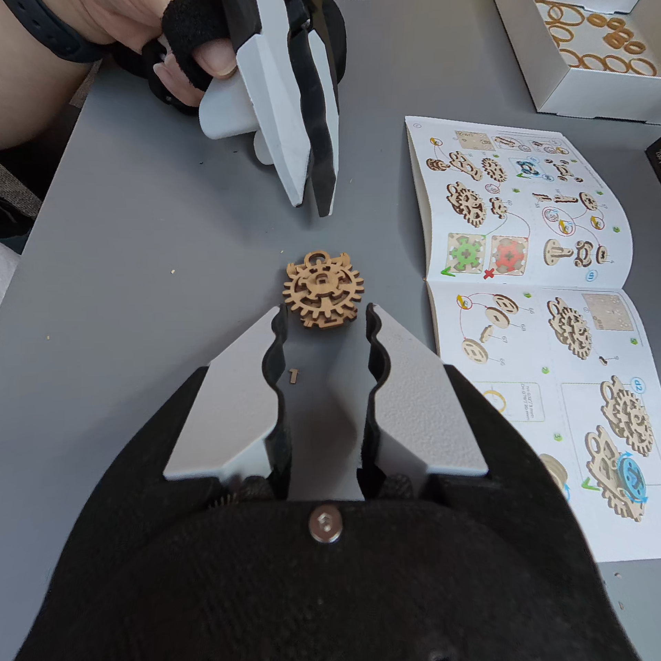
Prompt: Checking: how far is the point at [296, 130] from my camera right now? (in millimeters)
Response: Roughly 130 millimeters from the viewpoint.

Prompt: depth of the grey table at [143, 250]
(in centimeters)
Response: I'd say 16.7 centimeters.

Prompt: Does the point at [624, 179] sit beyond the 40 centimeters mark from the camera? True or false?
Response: False

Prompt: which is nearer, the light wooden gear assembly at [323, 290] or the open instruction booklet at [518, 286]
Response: The nearer one is the light wooden gear assembly.

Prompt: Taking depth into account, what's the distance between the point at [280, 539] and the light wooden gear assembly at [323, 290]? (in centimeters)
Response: 11.3 centimeters

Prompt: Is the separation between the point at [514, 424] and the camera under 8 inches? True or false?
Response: True

